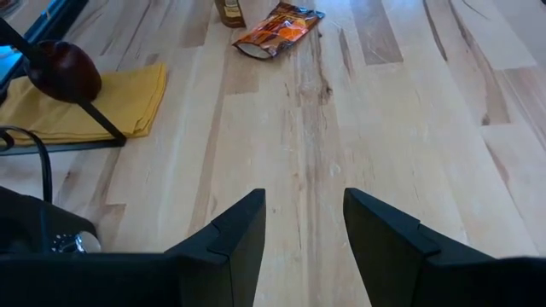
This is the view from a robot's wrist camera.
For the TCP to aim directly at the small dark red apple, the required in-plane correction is 25 cm left and 4 cm up.
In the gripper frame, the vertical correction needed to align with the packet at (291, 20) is 10 cm up.
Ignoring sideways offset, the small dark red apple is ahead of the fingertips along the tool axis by 25 cm.
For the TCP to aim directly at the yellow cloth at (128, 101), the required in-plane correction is 20 cm left and 0 cm up.
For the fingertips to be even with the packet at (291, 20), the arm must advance 34 cm.
